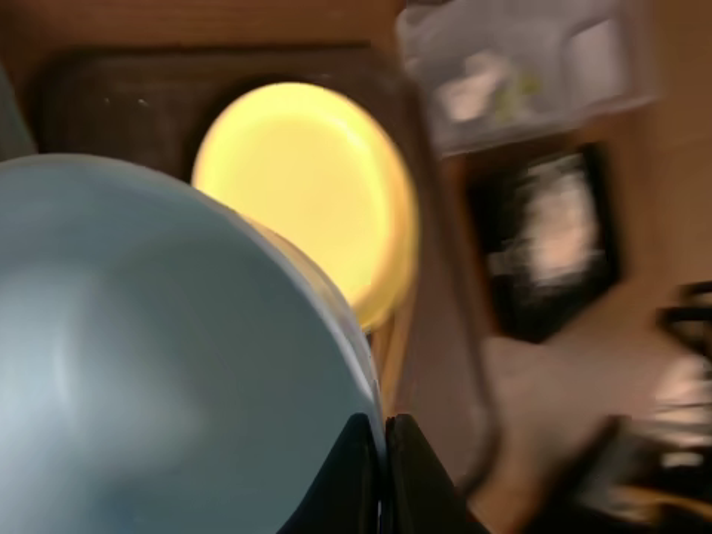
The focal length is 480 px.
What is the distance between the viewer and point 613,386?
2.202ft

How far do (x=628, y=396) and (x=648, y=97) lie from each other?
42.6 centimetres

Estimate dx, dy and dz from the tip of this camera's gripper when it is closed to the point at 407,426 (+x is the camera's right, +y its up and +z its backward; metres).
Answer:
(0.006, 0.006, 0.010)

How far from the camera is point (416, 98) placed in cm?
44.0

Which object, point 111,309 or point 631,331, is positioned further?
point 631,331

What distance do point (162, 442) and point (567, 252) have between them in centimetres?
57.0

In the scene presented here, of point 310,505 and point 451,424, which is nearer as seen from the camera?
point 310,505

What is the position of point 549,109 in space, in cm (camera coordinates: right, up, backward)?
(24.3, 19.8, -59.3)

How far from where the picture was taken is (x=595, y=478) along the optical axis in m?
0.567

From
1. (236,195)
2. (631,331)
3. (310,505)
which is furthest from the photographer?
(631,331)

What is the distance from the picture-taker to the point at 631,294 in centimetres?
73.6

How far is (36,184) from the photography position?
107 mm

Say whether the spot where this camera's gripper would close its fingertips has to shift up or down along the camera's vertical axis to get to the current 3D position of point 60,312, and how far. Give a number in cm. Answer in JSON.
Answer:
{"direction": "up", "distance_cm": 2.1}

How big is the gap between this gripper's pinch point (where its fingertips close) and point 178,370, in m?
0.070

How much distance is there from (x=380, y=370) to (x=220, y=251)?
28.9 cm

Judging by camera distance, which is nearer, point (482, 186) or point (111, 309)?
point (111, 309)

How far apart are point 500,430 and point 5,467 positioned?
457mm

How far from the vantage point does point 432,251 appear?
1.467ft

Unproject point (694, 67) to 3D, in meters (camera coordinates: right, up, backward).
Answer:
(0.550, 0.324, -0.753)

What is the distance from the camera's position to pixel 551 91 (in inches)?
23.53

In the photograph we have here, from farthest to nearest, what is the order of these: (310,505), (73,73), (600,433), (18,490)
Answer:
(600,433) → (73,73) → (18,490) → (310,505)

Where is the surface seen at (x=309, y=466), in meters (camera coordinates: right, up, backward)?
(-0.013, -0.055, -0.132)

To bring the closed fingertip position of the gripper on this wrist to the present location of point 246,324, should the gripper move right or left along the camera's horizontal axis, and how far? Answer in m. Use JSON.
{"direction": "left", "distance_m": 0.032}

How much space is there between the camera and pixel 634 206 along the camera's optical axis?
0.763m

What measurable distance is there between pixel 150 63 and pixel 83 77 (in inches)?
1.59

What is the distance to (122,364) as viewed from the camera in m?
0.140

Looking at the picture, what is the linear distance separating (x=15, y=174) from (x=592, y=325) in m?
0.678
